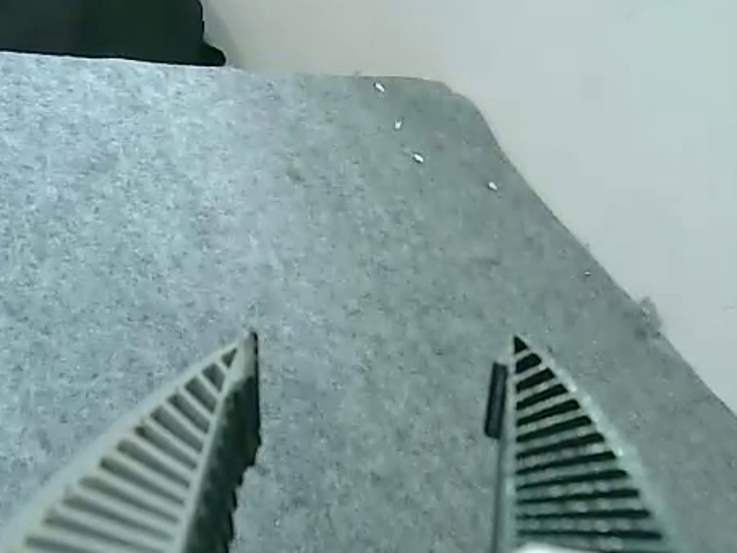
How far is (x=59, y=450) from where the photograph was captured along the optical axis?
0.936 ft

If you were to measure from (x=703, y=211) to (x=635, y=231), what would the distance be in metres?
0.05

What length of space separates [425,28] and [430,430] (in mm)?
434

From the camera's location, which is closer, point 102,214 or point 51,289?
point 51,289

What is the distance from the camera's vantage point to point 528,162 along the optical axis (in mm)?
612

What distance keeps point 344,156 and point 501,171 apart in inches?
6.00

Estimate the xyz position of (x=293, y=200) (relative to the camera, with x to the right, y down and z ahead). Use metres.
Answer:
(-0.047, -0.048, 0.460)

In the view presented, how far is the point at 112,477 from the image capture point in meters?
0.09

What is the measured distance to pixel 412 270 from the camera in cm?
46.4

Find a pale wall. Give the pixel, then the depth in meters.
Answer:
[669,75], 0.519 meters

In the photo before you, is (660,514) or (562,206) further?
(562,206)

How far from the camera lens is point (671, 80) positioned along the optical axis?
0.52m

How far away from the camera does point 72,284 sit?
0.34 m

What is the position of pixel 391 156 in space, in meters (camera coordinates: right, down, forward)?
(0.017, -0.090, 0.547)

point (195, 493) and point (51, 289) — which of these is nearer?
point (195, 493)

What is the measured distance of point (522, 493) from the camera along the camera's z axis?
0.311 feet

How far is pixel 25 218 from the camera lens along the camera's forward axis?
354mm

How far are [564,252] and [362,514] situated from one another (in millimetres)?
306
